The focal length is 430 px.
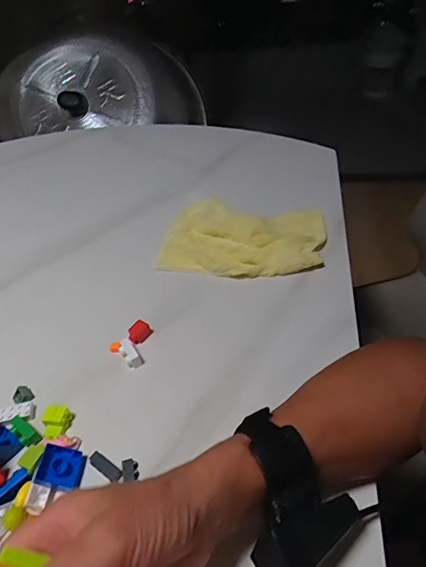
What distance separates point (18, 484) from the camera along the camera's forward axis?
36.4cm

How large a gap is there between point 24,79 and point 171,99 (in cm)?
36.7

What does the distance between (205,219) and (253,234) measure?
0.08 meters

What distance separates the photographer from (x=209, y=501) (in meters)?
0.26

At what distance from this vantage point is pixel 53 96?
1.03 meters

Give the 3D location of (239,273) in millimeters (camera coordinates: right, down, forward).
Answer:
(33, -13, 540)

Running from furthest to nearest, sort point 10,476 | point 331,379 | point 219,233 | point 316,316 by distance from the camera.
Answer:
point 219,233 → point 316,316 → point 10,476 → point 331,379

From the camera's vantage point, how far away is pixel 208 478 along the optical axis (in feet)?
0.88

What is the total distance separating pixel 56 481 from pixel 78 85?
38.71 inches

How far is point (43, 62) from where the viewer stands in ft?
3.44

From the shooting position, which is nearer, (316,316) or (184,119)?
(316,316)

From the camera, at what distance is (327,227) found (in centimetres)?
59.0

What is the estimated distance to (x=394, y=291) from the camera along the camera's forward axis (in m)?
0.83

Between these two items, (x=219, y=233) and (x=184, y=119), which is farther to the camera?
(x=184, y=119)

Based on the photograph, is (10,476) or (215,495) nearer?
(215,495)

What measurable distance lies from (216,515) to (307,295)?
1.025 feet

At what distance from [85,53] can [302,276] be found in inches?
35.57

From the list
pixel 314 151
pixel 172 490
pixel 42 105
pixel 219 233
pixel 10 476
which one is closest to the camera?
pixel 172 490

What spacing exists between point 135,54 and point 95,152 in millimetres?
457

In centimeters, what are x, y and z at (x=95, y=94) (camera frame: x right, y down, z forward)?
(-28.6, -45.9, 104.6)

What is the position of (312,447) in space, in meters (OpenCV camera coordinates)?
(0.070, 0.115, 0.302)

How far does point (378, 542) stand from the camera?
31.9cm

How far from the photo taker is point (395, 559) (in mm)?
572
